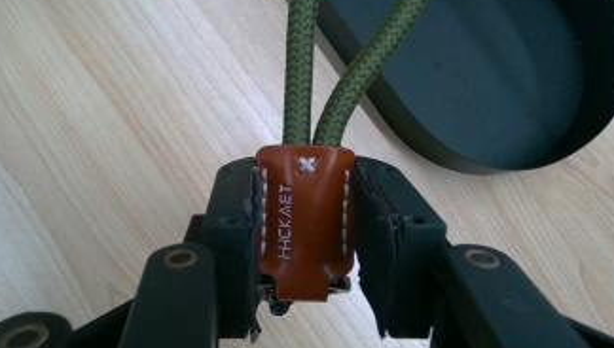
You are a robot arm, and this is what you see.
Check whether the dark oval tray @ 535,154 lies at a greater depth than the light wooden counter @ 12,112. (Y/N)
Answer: Y
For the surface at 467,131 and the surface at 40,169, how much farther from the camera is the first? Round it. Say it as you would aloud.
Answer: Five centimetres
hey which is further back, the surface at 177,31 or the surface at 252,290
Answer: The surface at 177,31
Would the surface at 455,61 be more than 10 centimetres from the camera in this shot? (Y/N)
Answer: Y
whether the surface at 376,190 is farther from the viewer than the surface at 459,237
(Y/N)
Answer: N
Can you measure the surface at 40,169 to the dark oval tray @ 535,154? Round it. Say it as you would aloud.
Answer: Twenty-nine centimetres
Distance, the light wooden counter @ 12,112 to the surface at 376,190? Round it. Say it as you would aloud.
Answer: Twenty-two centimetres
